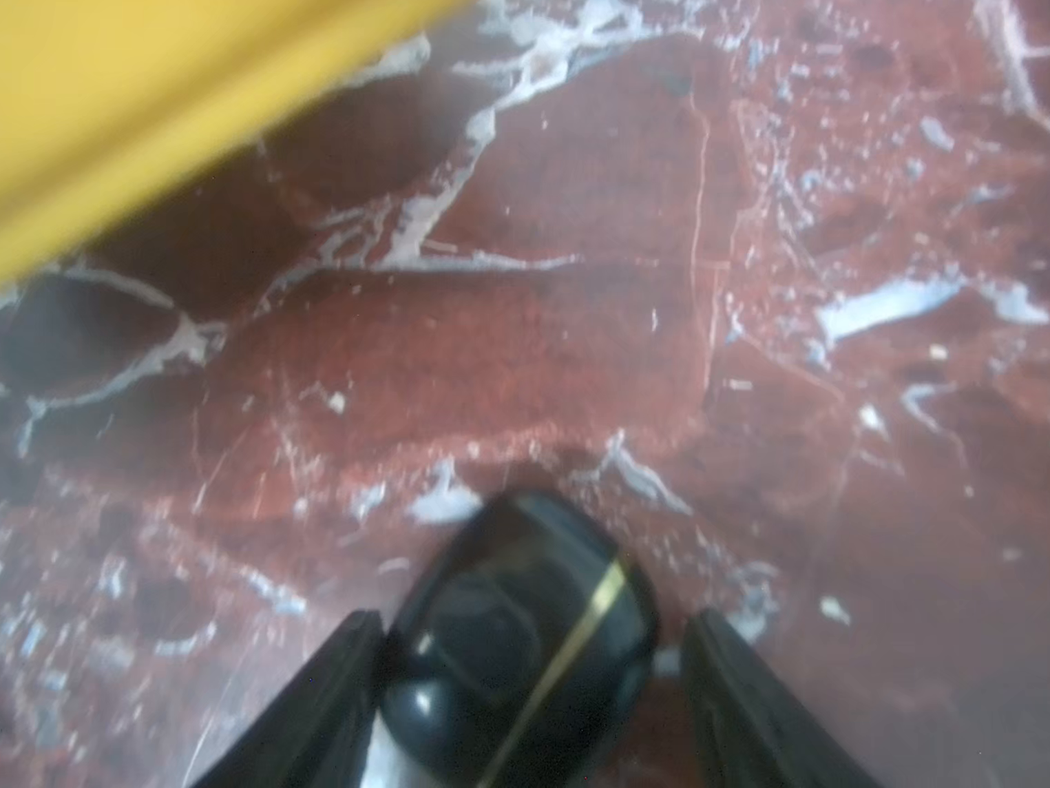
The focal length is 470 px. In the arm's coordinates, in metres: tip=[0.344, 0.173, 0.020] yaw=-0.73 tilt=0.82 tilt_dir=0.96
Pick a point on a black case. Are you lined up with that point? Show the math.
Black case: pixel (509, 647)
Spot straight below the gripper: (531, 633)
Error right in the picture ≈ -0.002 m
Error up in the picture ≈ -0.001 m
Picture right, in the arm's axes = (cos(yaw), sin(yaw)) = (cos(-0.73), sin(-0.73)) = (0.745, -0.667)
Picture up, in the arm's axes = (-sin(yaw), cos(yaw)) = (0.667, 0.745)
Move = error right × picture right + error up × picture up = -0.002 × (0.745, -0.667) + (-0.001) × (0.667, 0.745) = (-0.002, 0.001) m
Target = tip + move = (0.344, 0.173) + (-0.002, 0.001) = (0.342, 0.174) m
Distance to move = √((-0.002)² + 0.001²) = 0.002 m
Lined up (within 0.02 m)? 0.002 < 0.02, so yes
